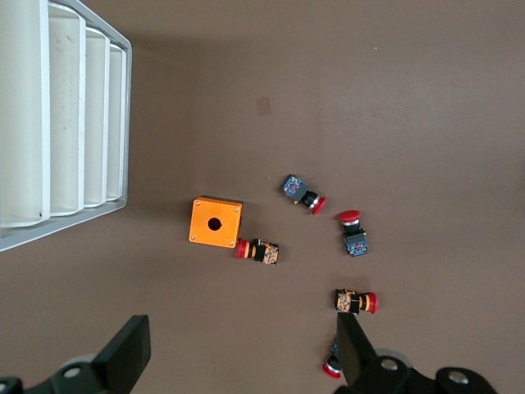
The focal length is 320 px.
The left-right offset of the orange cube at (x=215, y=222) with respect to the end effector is 7.3 centimeters left.
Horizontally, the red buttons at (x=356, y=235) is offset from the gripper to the right.
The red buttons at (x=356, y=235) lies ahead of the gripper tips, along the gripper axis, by 39.4 centimeters.
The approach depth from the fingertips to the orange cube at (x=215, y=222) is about 36.4 centimeters.
